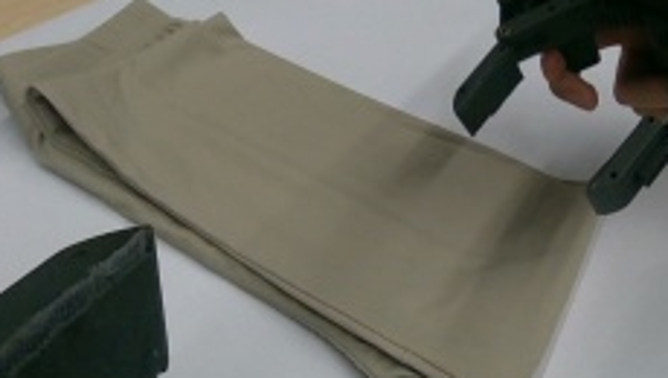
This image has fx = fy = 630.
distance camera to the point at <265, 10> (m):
0.506
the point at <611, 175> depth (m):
0.238
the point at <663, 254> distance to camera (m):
0.334
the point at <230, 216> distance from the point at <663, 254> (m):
0.238
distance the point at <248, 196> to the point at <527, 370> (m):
0.167
